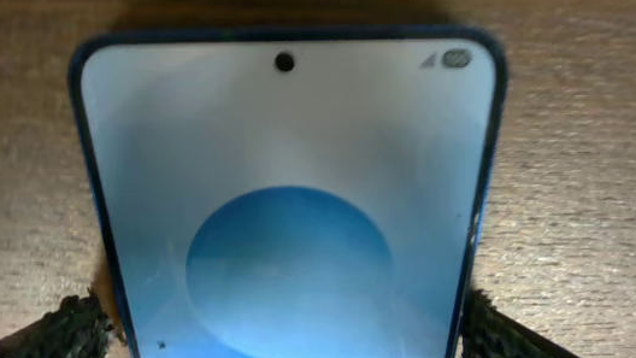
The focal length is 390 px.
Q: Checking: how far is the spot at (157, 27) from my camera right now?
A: 7.1 cm.
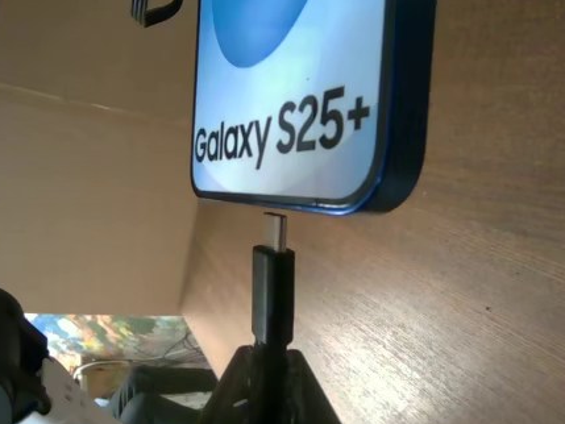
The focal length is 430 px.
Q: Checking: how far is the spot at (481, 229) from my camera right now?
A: 31.2 cm.
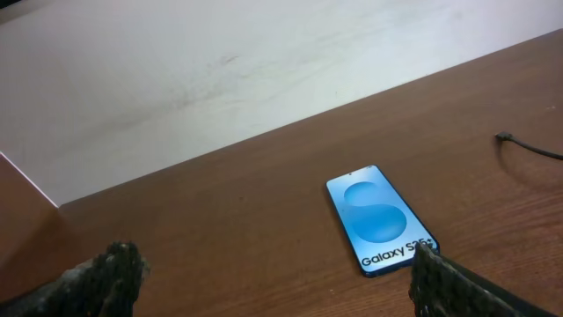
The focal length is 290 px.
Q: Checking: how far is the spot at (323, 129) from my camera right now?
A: 55.2 cm.
